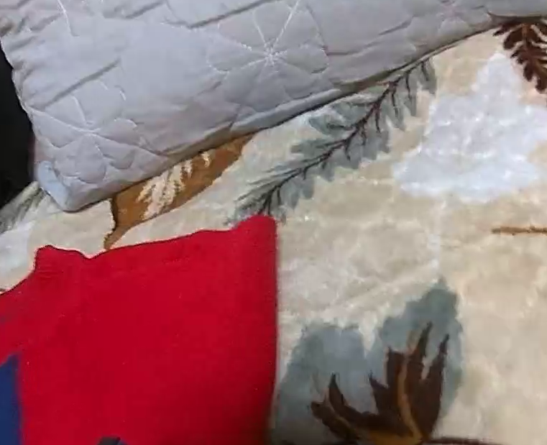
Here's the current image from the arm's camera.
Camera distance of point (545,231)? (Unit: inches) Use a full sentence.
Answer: Measured from the camera, point (545,231) is 7.0 in away.
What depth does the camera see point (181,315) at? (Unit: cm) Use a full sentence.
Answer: The camera sees point (181,315) at a depth of 19.7 cm.
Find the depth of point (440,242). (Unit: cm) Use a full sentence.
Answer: From the viewpoint of this photo, point (440,242) is 19.5 cm away.
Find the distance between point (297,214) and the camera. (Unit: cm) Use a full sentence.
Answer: The distance between the lens and point (297,214) is 24.6 cm.
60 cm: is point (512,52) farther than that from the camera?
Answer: no
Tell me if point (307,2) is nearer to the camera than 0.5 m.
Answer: yes
